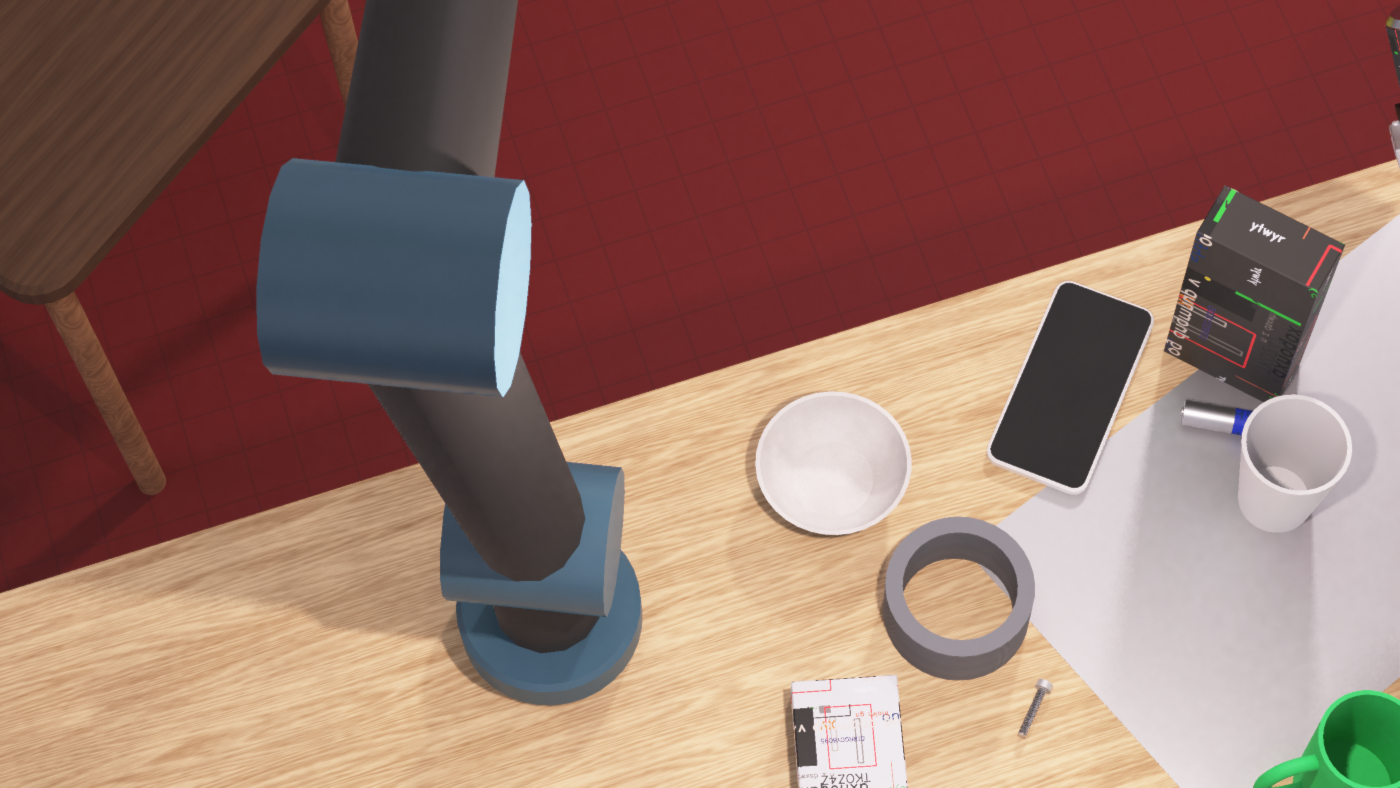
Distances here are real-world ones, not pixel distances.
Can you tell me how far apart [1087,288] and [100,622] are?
724 millimetres

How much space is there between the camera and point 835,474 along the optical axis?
78.56 inches

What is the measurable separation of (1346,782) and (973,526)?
0.979 feet

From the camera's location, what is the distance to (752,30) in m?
3.095

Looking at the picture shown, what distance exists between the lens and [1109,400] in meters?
2.009

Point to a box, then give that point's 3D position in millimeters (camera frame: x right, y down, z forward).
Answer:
(1251, 295), at (362, -65, 1899)

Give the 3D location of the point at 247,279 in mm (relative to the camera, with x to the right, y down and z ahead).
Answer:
(-467, -118, 2985)

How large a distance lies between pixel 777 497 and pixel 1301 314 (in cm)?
37.1

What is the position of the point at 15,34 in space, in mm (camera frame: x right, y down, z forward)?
(-610, -320, 2575)

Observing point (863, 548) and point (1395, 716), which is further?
point (863, 548)

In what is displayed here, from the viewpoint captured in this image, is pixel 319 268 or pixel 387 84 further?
pixel 387 84

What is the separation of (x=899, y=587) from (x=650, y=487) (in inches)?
7.79

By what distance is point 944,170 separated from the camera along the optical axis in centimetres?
301.8

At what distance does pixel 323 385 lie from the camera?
9.620 ft

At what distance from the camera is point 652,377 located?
9.602 ft

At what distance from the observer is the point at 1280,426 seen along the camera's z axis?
1.943 metres

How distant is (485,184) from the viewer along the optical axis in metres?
1.238

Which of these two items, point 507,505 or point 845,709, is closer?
point 507,505
